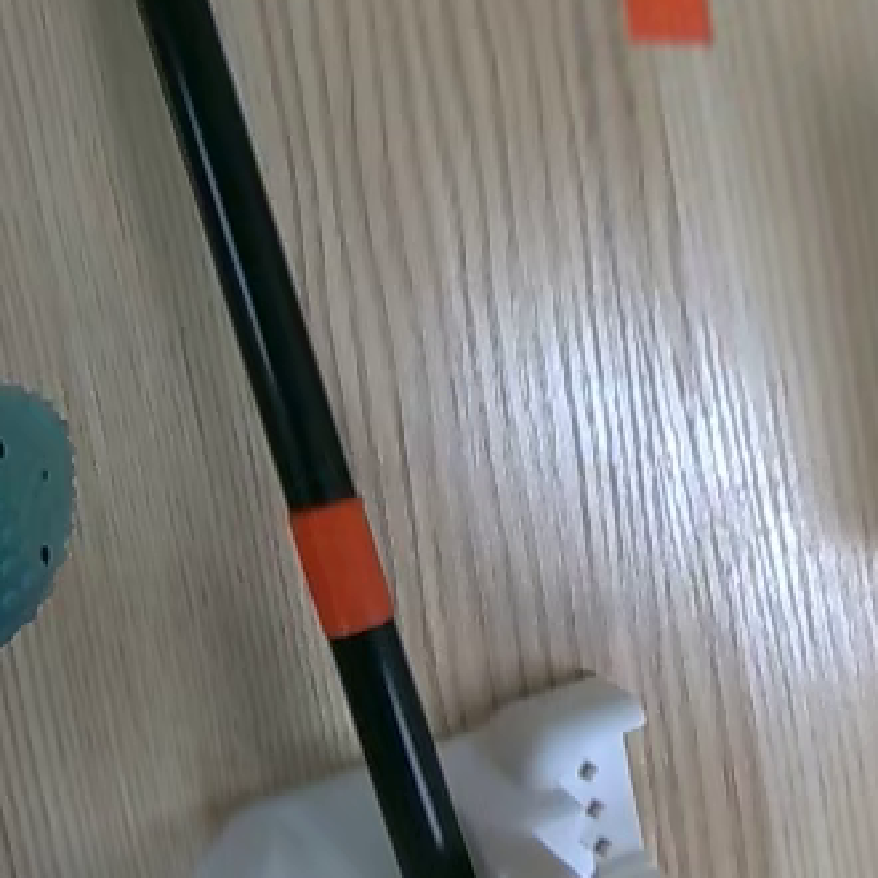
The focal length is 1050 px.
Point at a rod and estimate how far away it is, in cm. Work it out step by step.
Pixel: (328, 525)
Endpoints: (265, 422), (328, 402)
Apparent size = √((328 - 265)² + (422 - 402)²) = 66 px
Actual size ≈ 1.0 cm
Distance from the camera = focal length · actual size / apparent size = 1050 · 1.0 / 66 = 15.9 cm
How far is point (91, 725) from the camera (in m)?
0.181
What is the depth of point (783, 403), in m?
0.231
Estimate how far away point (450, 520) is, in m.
0.204
